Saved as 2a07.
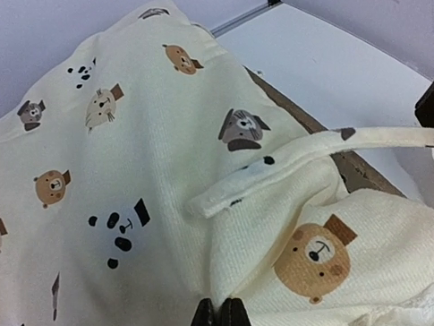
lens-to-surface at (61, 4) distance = 400 millimetres
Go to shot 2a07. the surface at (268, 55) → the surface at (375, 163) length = 291 millimetres
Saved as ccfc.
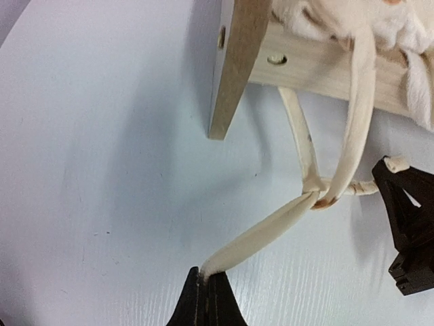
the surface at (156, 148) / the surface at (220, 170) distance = 55 millimetres
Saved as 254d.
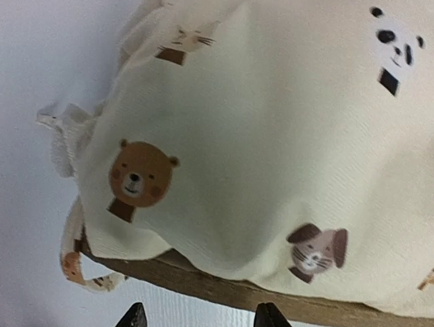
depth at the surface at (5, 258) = 251 millimetres
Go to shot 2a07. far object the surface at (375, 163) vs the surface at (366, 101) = the surface at (366, 101)
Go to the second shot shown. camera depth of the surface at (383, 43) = 74 millimetres
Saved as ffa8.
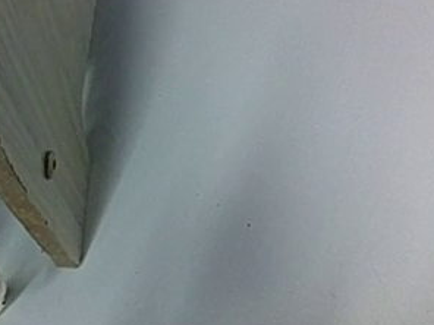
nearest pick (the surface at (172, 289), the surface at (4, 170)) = the surface at (4, 170)
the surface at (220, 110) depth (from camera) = 343 millimetres
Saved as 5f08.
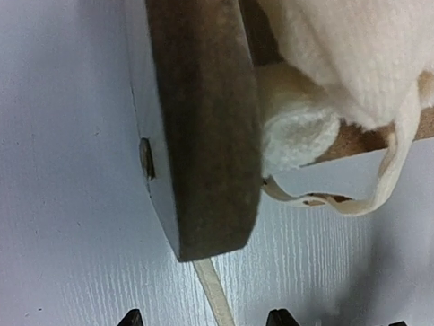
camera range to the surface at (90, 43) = 173 millimetres
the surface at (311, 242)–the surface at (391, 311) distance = 127 millimetres
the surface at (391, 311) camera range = 230 millimetres
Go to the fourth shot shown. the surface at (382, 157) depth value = 339 millimetres
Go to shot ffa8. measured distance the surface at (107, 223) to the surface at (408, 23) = 293 millimetres
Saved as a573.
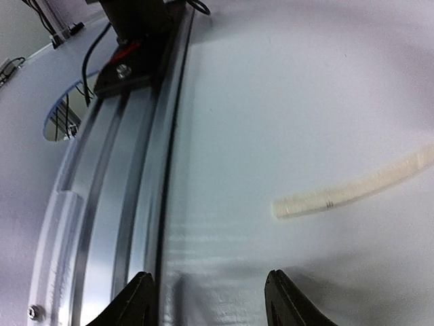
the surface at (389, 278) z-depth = 82 millimetres
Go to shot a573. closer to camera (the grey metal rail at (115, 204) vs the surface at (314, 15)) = the grey metal rail at (115, 204)
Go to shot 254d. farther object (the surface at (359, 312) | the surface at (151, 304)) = the surface at (151, 304)
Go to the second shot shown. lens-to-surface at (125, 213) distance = 173 millimetres
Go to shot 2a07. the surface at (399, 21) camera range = 481 millimetres
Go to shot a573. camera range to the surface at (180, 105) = 179 millimetres
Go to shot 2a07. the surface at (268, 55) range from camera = 555 millimetres
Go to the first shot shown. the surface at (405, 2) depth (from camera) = 443 millimetres
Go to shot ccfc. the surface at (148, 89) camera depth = 198 millimetres
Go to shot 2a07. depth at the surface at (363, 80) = 492 millimetres
